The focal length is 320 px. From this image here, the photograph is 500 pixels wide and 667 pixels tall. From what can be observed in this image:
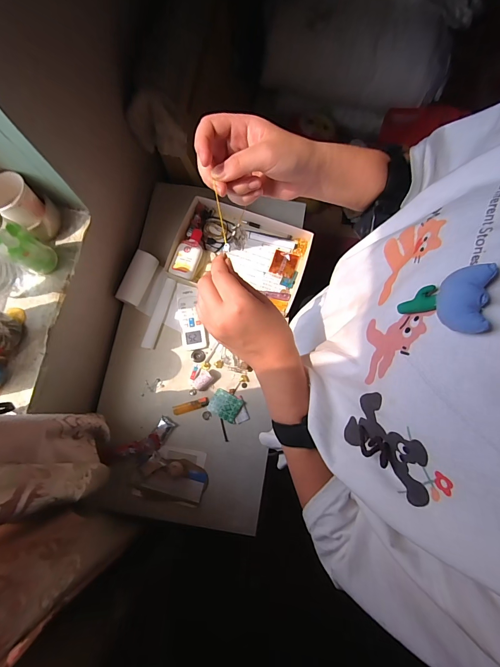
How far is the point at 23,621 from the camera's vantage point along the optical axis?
1.146 feet

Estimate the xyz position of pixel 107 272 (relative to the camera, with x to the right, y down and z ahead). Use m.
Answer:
(-0.302, -0.127, 0.695)

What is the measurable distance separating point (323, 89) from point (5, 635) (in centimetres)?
135.2

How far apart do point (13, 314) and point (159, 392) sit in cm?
30.6

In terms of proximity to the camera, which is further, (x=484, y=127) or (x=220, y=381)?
(x=220, y=381)

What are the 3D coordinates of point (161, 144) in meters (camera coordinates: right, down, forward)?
(-0.189, -0.401, 0.704)

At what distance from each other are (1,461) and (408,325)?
1.439 ft

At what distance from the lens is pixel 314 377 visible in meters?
0.34

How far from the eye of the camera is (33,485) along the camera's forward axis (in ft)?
1.17

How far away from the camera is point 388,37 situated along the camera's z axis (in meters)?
0.92

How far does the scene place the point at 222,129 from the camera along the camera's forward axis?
0.31 m

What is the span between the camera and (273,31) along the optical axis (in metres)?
0.94

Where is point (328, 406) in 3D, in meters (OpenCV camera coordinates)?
(0.078, 0.074, 0.311)

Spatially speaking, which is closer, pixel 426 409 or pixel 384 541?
pixel 426 409

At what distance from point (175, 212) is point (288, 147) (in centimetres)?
64.5

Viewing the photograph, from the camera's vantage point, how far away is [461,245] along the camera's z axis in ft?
0.74

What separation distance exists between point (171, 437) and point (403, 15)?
1254 mm

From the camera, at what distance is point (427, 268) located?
245 millimetres

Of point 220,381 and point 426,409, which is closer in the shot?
point 426,409

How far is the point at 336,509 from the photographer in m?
0.31

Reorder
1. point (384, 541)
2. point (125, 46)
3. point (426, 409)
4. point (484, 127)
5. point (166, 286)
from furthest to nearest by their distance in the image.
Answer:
point (125, 46) → point (166, 286) → point (484, 127) → point (384, 541) → point (426, 409)

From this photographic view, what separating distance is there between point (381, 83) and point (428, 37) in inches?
5.61

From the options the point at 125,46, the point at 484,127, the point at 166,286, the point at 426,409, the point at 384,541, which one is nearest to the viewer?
the point at 426,409
